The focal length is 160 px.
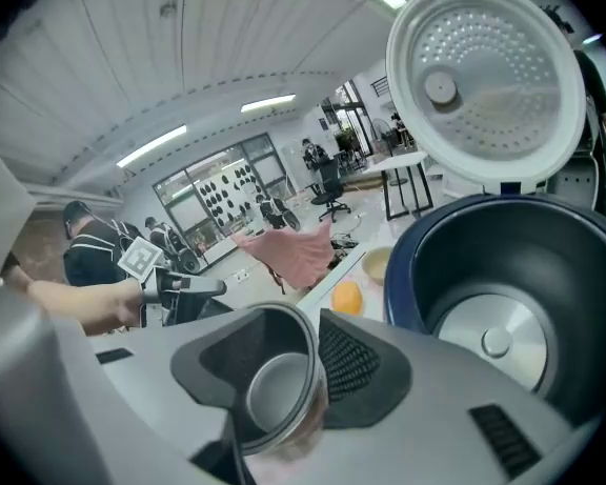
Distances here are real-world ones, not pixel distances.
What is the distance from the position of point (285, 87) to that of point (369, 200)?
289.5 centimetres

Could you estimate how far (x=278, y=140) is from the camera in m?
4.138

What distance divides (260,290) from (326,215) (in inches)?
75.43

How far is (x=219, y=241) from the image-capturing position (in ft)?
13.114

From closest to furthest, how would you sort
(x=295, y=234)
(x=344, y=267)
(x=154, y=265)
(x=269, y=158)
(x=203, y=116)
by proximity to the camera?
(x=154, y=265) → (x=344, y=267) → (x=295, y=234) → (x=203, y=116) → (x=269, y=158)

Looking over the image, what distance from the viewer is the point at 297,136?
435.9 cm

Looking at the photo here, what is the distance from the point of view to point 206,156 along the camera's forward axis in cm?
332.9

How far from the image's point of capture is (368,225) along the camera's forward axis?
212.7 centimetres

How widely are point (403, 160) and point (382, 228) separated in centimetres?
85.7

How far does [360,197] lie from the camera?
317.4 cm

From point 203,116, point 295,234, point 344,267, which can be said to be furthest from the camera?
point 203,116

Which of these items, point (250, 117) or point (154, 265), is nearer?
point (154, 265)

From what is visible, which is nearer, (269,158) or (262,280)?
(262,280)

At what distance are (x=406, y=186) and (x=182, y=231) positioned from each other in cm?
518.4

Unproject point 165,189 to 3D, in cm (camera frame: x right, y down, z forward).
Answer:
(-344.8, -129.4, 308.2)

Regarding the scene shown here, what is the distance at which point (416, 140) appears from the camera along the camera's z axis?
0.173 meters

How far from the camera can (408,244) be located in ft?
0.487

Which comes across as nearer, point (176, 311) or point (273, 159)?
point (176, 311)

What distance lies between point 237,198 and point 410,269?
451.0cm

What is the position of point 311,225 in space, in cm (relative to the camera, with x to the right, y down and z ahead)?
(17.4, -32.5, 305.3)

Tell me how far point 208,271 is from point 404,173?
5.056 metres

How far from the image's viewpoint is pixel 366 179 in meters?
3.627

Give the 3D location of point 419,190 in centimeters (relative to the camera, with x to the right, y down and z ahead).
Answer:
(187.3, -80.1, 217.1)
